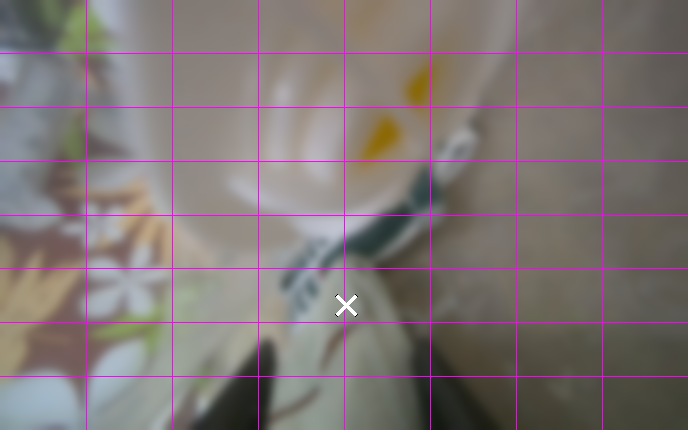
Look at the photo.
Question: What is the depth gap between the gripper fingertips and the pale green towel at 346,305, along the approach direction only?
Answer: 2.7 cm from the fingertips.

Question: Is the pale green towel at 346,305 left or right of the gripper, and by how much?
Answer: Best guess: 0.1 cm right.

